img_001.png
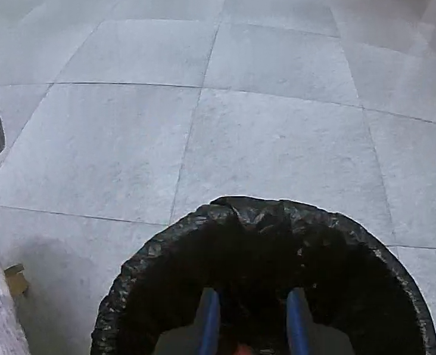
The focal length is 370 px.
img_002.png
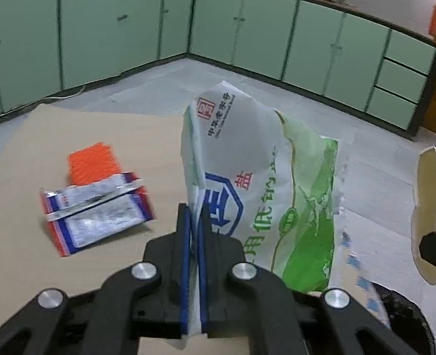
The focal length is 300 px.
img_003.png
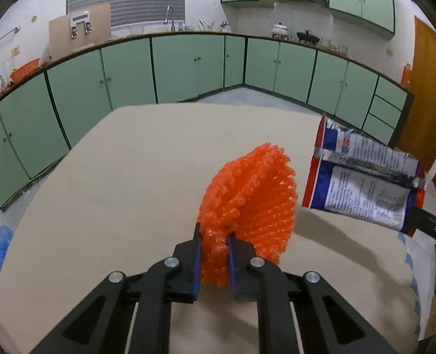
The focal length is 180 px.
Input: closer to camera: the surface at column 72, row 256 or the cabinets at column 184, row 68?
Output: The surface at column 72, row 256.
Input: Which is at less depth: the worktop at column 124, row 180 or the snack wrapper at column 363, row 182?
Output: The snack wrapper.
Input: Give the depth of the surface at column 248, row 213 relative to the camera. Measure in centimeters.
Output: 12.7cm.
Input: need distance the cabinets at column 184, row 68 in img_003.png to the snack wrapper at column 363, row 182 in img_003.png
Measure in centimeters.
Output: 176.0cm.
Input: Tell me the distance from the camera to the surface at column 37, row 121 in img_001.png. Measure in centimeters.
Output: 95.3cm.
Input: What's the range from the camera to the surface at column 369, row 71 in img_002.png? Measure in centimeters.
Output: 189.4cm.
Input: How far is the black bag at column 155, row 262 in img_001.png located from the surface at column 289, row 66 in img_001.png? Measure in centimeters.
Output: 97.5cm.
